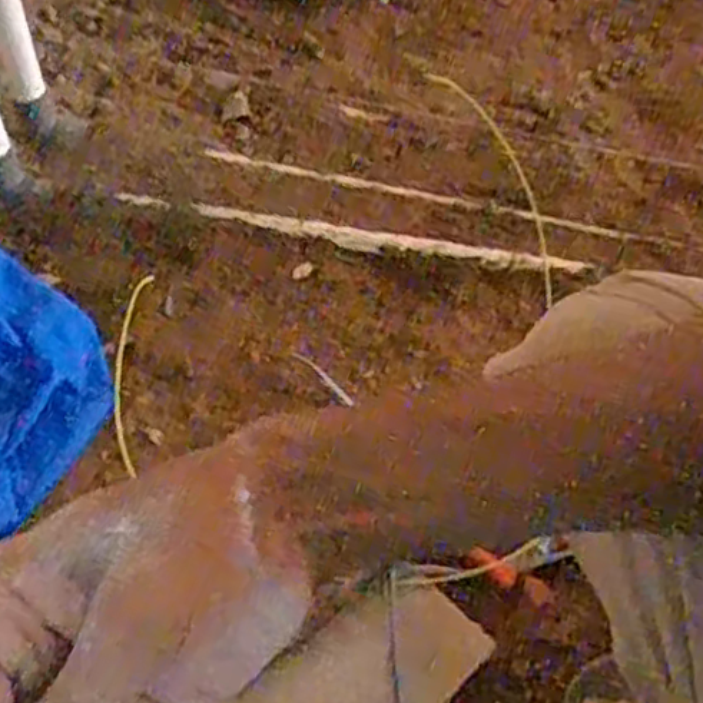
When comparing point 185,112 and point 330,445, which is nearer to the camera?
point 330,445

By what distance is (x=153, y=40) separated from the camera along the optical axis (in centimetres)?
113.3

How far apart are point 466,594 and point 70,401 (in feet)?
1.187

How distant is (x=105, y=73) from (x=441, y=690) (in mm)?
739

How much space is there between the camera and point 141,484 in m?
0.777

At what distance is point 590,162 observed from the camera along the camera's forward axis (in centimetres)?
90.5

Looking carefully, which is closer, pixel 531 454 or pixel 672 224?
pixel 531 454

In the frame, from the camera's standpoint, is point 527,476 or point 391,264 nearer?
point 527,476

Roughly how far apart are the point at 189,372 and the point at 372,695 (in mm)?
326

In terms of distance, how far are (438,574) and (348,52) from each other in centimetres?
68.9

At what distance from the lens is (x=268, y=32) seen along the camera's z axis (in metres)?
1.078

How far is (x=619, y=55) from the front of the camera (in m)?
0.766

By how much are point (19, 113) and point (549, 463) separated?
63.2cm

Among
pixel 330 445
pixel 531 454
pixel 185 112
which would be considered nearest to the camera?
pixel 531 454

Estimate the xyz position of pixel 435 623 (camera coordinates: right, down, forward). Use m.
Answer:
(0.061, 0.197, 0.680)

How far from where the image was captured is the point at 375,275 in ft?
2.983

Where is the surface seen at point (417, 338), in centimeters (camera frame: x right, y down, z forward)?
(6.0, -1.2, 84.4)

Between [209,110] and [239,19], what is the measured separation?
17.0 centimetres

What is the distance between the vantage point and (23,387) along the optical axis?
30.39 inches

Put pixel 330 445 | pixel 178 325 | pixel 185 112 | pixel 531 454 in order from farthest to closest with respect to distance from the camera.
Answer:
1. pixel 185 112
2. pixel 178 325
3. pixel 330 445
4. pixel 531 454

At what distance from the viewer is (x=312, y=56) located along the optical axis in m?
1.104

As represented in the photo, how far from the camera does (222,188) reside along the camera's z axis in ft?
3.044

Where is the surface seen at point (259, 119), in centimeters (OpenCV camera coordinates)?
(-10.2, -25.8, 101.4)
